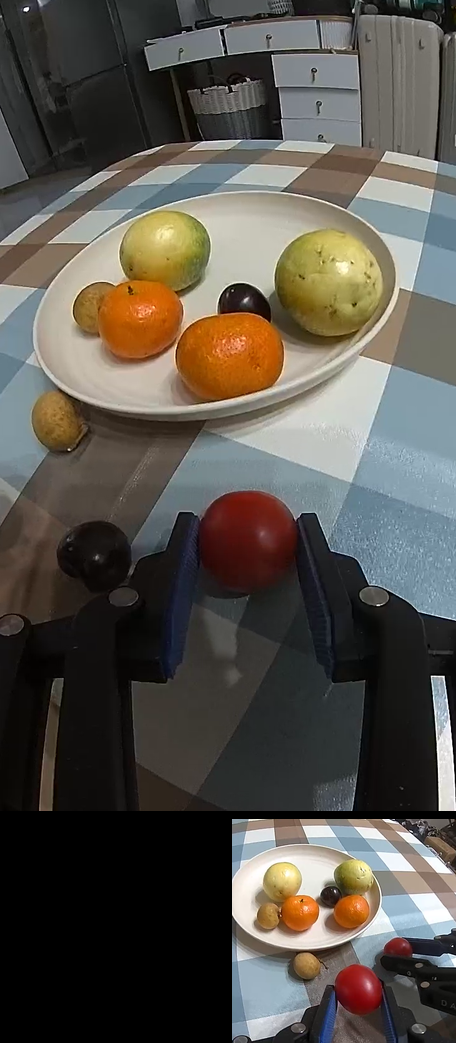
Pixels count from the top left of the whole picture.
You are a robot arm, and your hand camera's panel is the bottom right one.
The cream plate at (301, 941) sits 8 in from the camera.
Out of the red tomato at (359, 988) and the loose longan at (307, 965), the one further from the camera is the loose longan.
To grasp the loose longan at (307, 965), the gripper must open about 1 in.
